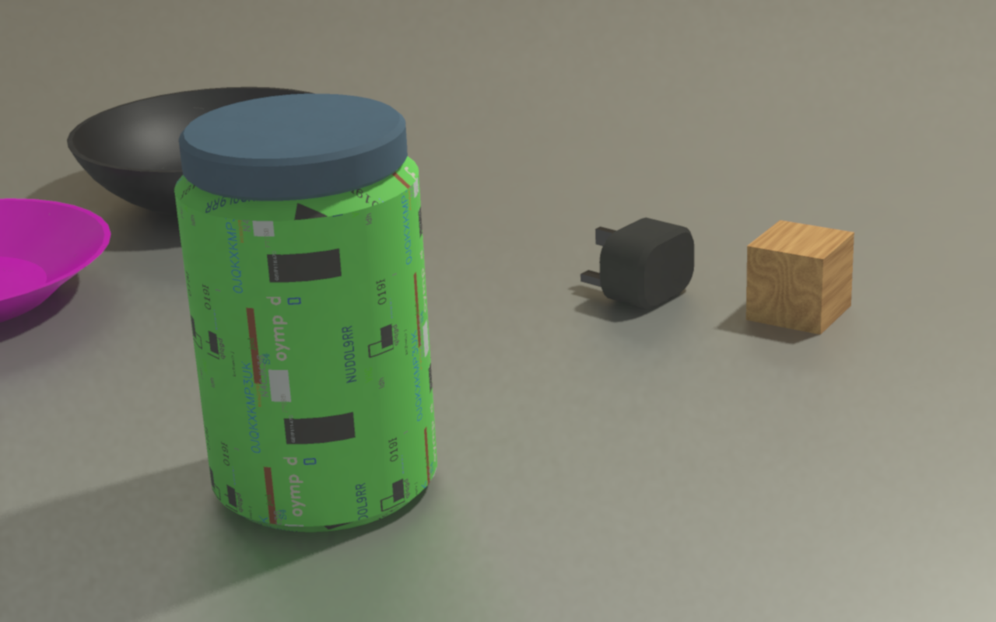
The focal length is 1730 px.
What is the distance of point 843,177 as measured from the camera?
95.6cm

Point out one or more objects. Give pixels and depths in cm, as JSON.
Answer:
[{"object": "cube", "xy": [799, 276], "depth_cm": 76.2}]

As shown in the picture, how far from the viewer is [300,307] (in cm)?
58.7

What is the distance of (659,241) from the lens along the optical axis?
79.0 centimetres

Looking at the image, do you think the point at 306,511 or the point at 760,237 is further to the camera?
the point at 760,237

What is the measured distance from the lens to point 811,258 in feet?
2.479

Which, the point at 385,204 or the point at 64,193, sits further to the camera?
the point at 64,193

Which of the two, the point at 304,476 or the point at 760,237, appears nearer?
the point at 304,476

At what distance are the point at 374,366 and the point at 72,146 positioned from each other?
0.392 meters

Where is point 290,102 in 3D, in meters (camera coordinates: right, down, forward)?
(-0.076, -0.076, 0.631)

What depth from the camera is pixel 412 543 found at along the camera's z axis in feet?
2.030

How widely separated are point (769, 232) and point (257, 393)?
11.13 inches

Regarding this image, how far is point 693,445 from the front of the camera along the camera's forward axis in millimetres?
677

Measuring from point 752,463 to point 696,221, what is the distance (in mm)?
264

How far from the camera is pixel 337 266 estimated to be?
1.916 ft

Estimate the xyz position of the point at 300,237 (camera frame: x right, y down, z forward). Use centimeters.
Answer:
(-6.6, -2.5, 57.7)

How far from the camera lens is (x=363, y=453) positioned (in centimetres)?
61.4

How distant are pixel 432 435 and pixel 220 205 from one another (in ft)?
0.409
